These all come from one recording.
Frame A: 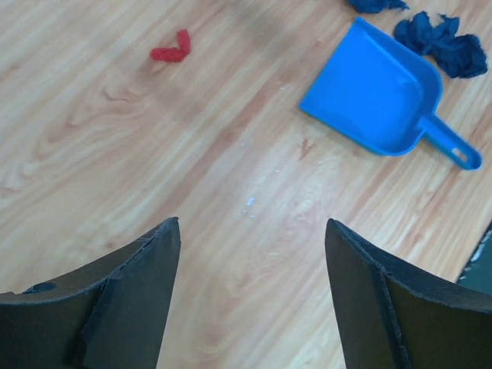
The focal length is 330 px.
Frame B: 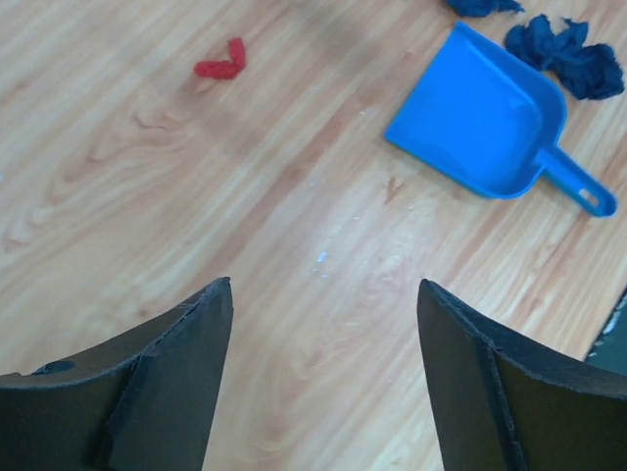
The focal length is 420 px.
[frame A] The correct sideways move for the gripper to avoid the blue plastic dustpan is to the left.
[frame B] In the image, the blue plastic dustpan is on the right.
